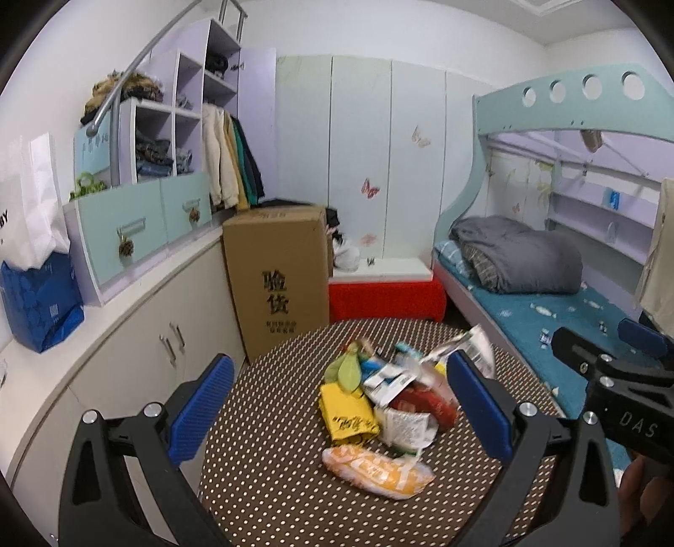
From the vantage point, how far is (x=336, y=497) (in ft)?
0.745

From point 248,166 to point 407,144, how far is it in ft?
3.416

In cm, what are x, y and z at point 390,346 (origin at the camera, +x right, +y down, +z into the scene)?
(10.1, 13.0, 49.5)

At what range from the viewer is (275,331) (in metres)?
1.245

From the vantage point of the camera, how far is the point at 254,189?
1233mm

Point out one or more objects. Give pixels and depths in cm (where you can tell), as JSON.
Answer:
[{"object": "blue mattress", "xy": [560, 312], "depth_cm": 103.5}, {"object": "yellow bag", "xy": [348, 415], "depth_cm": 29.9}, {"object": "red packet", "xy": [421, 404], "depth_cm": 28.7}, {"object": "orange-white packet", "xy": [377, 465], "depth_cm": 23.3}, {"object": "silver wrapper", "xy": [468, 347]}, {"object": "red-sided bench", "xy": [386, 295], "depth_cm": 157.8}]

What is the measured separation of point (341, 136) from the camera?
59.04 inches

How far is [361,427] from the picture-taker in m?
0.280

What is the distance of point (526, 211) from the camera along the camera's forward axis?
5.550 ft

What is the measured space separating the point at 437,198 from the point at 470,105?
78.5cm

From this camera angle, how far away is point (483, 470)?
0.763 feet

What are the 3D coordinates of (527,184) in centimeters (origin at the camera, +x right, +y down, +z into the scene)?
(153.1, -78.9, 159.3)

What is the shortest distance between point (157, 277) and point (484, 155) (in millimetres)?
2046

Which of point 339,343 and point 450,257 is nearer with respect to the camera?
point 339,343

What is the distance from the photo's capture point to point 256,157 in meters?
1.450

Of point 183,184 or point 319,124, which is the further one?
point 319,124

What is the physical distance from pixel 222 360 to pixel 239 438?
0.955 ft

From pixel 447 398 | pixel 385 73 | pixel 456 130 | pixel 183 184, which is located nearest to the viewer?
pixel 447 398
